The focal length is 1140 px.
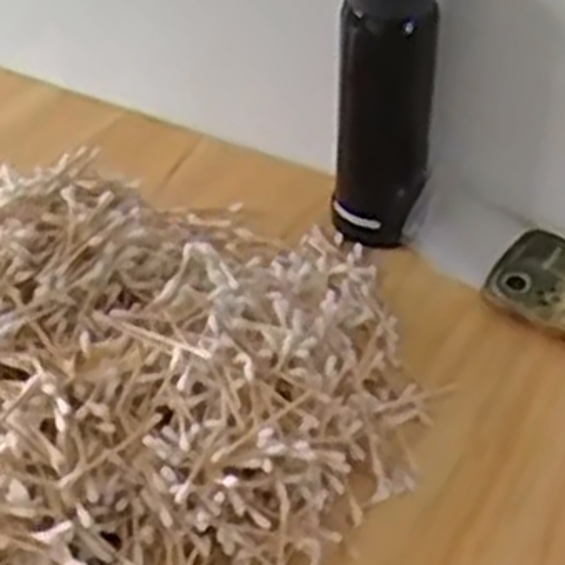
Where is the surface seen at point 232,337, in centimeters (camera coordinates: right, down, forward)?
(-2.7, 3.0, 63.5)

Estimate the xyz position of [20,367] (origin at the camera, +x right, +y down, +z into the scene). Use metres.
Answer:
(-0.134, 0.043, 0.602)

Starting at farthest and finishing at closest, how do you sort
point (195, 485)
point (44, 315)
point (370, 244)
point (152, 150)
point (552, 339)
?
point (152, 150)
point (370, 244)
point (552, 339)
point (44, 315)
point (195, 485)

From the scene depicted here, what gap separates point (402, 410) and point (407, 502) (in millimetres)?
67

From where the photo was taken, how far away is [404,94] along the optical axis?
2.543ft

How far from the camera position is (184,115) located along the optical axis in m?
1.055

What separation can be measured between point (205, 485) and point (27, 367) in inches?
4.38

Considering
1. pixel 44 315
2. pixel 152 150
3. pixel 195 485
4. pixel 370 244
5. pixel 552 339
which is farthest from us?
pixel 152 150

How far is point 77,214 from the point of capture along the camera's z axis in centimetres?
67.7

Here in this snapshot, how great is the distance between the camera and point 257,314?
2.175 ft

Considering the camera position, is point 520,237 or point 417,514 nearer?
point 417,514

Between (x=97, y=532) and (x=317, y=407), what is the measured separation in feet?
0.428

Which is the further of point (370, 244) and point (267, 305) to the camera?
point (370, 244)

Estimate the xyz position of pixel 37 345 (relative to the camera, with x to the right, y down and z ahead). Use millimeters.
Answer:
(-129, 33, 619)

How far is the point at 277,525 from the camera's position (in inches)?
23.30

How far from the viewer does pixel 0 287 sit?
0.623 metres

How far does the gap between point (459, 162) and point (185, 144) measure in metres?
0.234

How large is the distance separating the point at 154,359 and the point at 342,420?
0.107 metres

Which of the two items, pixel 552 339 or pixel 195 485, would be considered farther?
pixel 552 339

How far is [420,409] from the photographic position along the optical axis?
2.270 feet

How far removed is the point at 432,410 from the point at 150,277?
0.616 feet

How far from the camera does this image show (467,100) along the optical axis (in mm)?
795

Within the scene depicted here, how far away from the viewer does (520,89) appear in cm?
76.4
